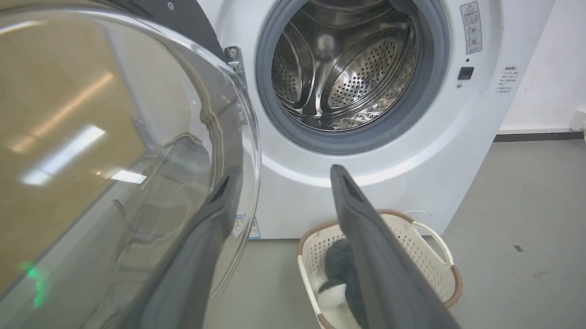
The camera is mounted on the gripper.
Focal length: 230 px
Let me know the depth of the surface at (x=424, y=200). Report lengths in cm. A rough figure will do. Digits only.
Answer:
55
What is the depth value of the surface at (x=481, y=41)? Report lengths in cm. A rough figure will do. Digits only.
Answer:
36
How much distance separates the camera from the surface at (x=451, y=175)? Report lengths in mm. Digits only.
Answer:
499
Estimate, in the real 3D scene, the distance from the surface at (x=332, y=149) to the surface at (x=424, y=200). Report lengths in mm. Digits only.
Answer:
274
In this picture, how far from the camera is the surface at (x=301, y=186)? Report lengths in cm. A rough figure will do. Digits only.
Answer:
53
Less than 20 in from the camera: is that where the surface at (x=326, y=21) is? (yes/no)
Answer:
No
